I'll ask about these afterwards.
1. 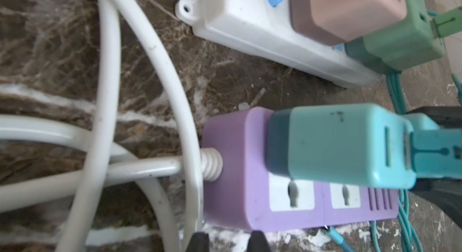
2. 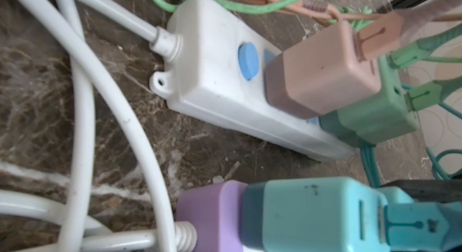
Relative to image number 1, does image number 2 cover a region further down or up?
up

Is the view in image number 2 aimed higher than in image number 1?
yes

